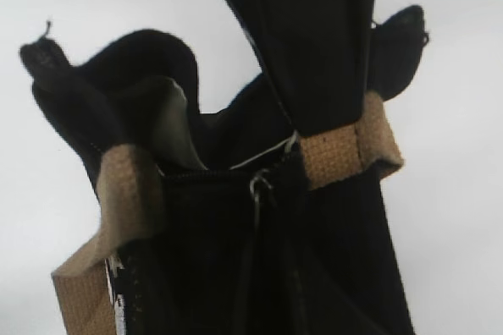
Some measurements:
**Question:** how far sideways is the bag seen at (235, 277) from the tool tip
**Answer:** left 8 mm

